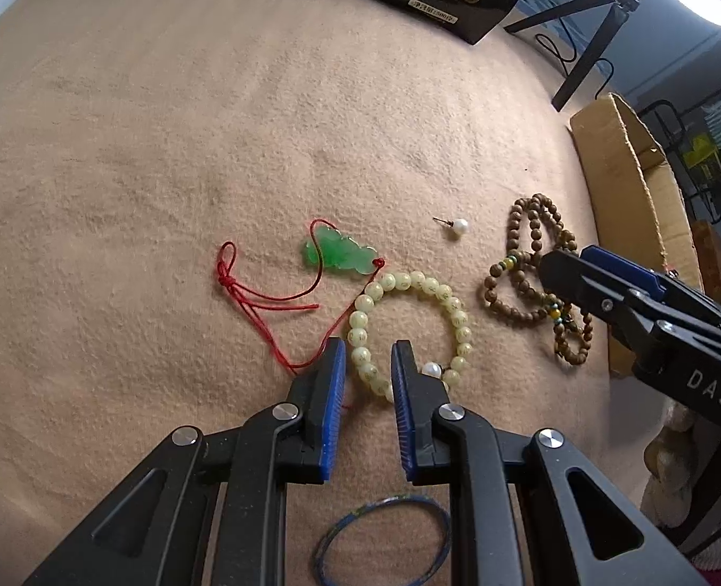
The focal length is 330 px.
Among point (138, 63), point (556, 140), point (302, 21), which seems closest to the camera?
point (138, 63)

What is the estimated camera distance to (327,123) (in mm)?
150

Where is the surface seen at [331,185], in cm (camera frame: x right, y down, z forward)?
(-1.3, -4.9, 14.4)

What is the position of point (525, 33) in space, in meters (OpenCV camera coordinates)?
(0.224, -0.343, 0.295)

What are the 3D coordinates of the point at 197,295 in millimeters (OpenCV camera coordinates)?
(-62, 2, 115)

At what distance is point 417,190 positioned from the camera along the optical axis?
0.161 m

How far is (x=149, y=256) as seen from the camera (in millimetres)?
110

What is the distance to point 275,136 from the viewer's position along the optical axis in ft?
0.454

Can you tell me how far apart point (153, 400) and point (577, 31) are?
1092 millimetres

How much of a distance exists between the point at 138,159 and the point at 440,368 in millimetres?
167

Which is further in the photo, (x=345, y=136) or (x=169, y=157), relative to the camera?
(x=345, y=136)

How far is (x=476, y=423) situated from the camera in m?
0.074

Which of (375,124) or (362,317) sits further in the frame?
(375,124)

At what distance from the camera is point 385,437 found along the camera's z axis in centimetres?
13.2

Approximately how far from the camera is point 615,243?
20.5 centimetres

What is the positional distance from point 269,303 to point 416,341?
66 millimetres

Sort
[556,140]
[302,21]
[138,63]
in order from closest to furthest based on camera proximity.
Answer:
[138,63] < [302,21] < [556,140]

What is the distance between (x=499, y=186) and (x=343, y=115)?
10.6 centimetres

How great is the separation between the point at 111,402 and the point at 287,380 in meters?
0.074

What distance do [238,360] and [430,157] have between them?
143mm

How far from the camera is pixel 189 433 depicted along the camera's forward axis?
67 mm

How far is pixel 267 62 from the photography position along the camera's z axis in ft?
0.475

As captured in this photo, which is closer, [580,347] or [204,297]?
[204,297]
